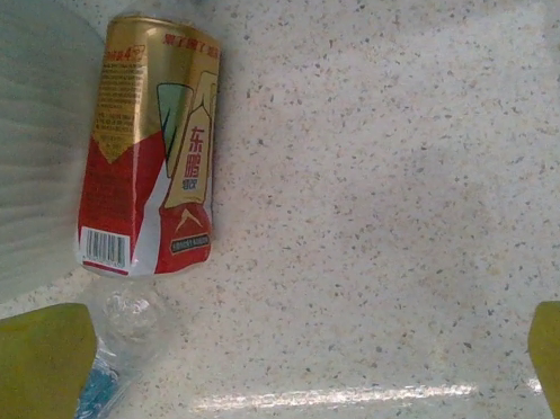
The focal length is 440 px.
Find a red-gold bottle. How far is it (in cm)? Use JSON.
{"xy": [151, 151], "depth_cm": 22.6}
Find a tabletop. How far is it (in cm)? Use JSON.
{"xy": [415, 113], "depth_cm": 25.4}
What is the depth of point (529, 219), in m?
0.24
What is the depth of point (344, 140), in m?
0.27
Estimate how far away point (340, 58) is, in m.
0.27
